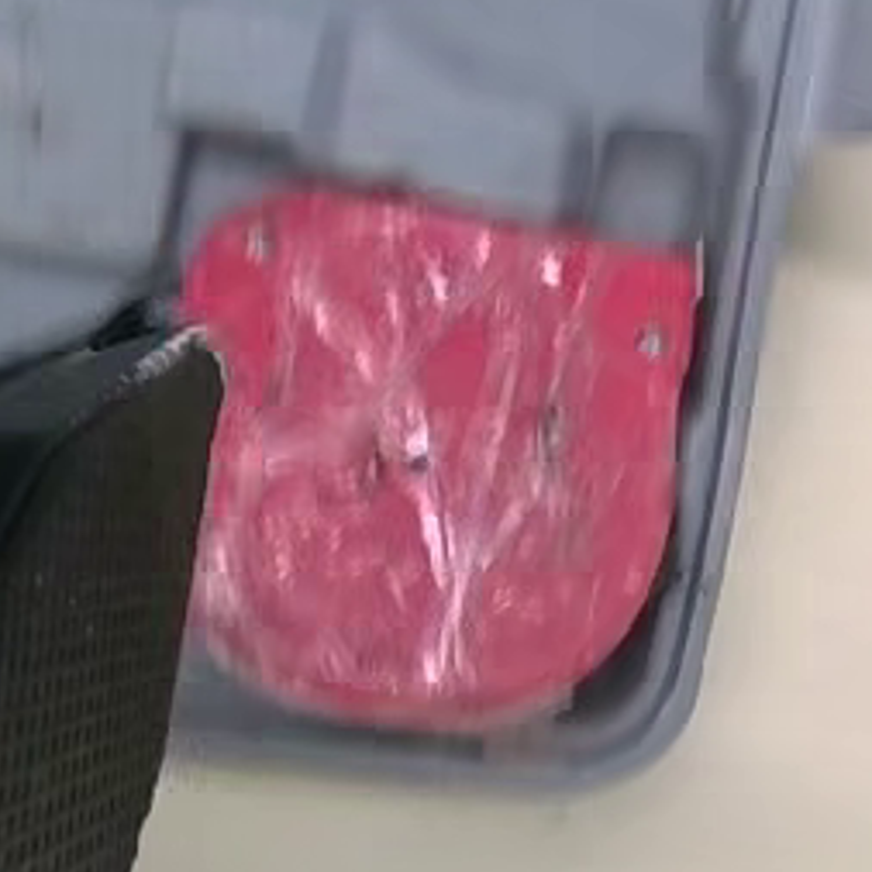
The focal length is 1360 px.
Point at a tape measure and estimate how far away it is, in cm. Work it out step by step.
Location: (429, 501)
Endpoints: (385, 722), (451, 213)
Size in pixels = √((451 - 385)² + (722 - 213)²) = 513 px
True size ≈ 5.6 cm
Depth = focal length · true size / size in pixels = 1360 · 5.6 / 513 = 14.8 cm
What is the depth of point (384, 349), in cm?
14.9
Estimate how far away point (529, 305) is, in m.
0.15
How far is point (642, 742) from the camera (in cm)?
16.0
